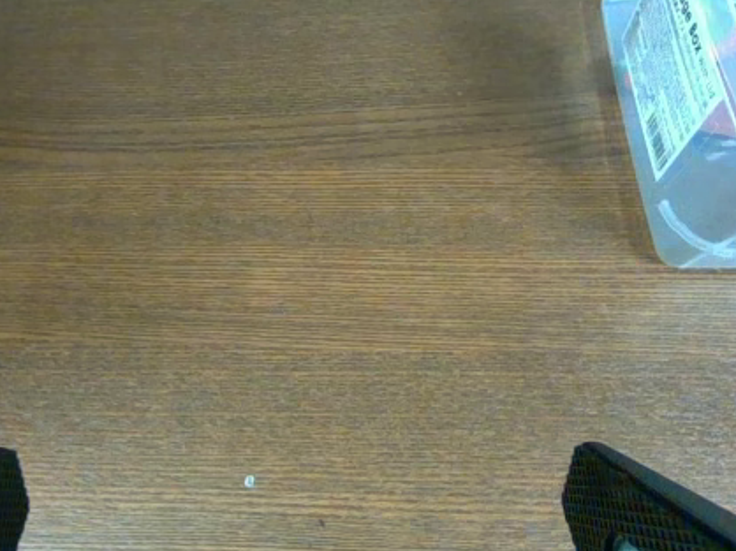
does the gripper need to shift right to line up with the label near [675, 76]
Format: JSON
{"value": true}
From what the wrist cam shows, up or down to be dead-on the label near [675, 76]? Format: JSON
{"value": "up"}
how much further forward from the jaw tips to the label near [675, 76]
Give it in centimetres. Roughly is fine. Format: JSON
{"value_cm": 16}
